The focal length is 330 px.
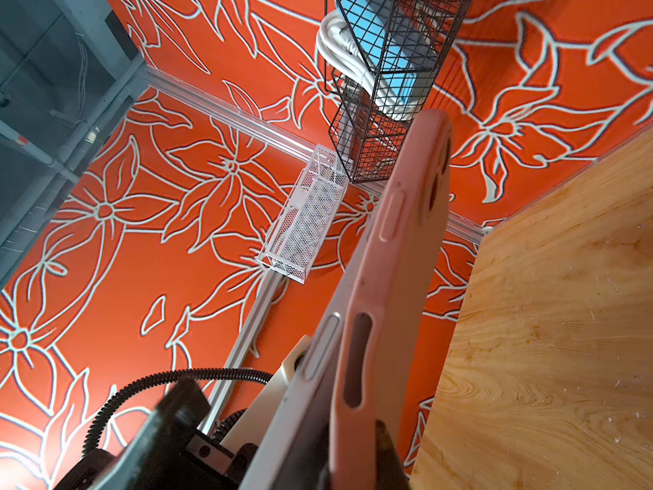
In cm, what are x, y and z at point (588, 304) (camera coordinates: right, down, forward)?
(30.7, 6.5, 35.4)

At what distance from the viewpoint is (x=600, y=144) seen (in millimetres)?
454

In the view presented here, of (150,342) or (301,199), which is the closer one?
(301,199)

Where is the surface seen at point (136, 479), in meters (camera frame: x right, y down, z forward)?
(-0.066, 0.078, 0.120)

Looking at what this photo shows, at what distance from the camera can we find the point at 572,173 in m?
0.521

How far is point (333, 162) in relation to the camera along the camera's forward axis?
72.6cm

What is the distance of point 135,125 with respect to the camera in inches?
34.45

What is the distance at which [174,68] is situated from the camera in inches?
32.95

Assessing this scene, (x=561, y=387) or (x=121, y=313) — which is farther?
(x=121, y=313)

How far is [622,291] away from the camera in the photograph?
0.315m

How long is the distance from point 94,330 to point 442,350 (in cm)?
77.0

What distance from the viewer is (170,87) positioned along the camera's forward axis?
35.00 inches

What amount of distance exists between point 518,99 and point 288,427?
0.544m

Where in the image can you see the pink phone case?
(384, 323)

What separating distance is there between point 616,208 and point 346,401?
463mm

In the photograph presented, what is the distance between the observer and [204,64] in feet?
2.508

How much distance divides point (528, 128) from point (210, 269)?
69.4 cm

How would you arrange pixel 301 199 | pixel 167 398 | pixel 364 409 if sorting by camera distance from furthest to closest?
pixel 301 199
pixel 167 398
pixel 364 409
